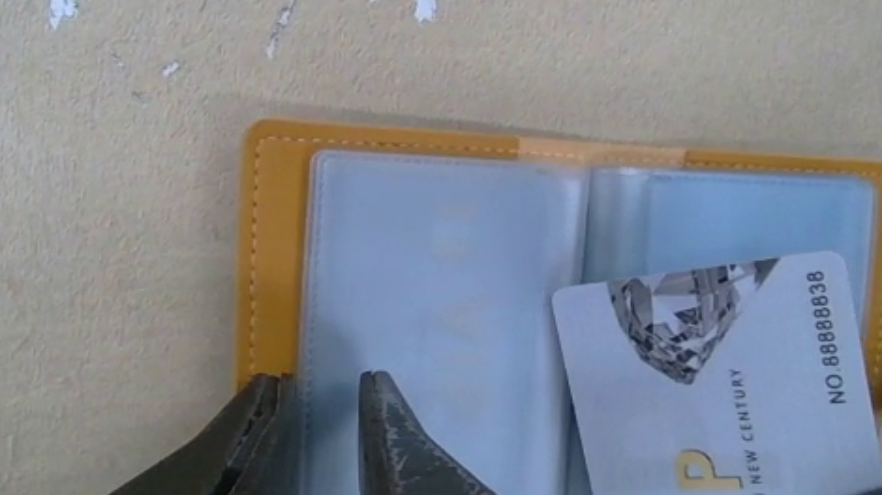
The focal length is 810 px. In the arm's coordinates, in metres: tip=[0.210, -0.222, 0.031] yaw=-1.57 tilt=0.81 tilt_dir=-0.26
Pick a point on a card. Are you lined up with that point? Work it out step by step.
Card: pixel (715, 377)
Where the gripper would land if lowered straight down: (311, 377)
Gap right in the image: about 0.073 m
Gap up in the image: about 0.002 m
Image right, in the arm's axes = (cos(yaw), sin(yaw)) = (cos(-1.57), sin(-1.57)) = (0.001, -1.000)
Image up, in the arm's axes = (-sin(yaw), cos(yaw)) = (1.000, 0.001)
Move = gap right * image right + gap up * image up = 0.073 * (0.001, -1.000) + 0.002 * (1.000, 0.001) = (0.002, -0.073) m
New position = tip + move = (0.210, -0.222) + (0.002, -0.073) = (0.212, -0.295) m
Length of the move = sqrt(0.002^2 + (-0.073)^2) = 0.073 m
Lined up (within 0.02 m)? 0.073 >= 0.02, so no
